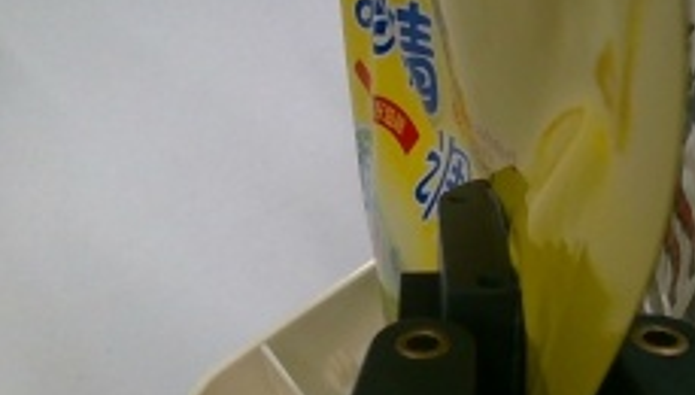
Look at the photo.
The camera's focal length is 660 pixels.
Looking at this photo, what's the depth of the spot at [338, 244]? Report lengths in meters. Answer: 0.308 m
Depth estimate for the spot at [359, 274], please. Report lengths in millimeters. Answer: 231 mm
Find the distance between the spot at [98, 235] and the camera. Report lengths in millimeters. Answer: 316 mm
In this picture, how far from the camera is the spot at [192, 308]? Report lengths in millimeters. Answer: 289 mm
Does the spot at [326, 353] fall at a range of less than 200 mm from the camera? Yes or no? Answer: No
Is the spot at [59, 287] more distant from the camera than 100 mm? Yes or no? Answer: Yes
